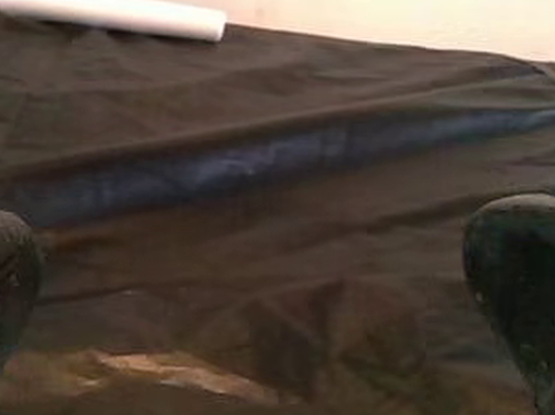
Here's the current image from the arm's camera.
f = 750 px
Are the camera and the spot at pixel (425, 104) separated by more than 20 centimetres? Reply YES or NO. YES
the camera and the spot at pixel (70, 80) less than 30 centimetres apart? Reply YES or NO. NO
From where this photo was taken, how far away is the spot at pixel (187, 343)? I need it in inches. 9.2 inches
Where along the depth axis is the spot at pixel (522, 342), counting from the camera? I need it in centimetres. 9.3 centimetres
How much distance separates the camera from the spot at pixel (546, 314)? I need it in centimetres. 8.8 centimetres
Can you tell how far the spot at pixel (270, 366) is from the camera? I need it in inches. 9.1 inches
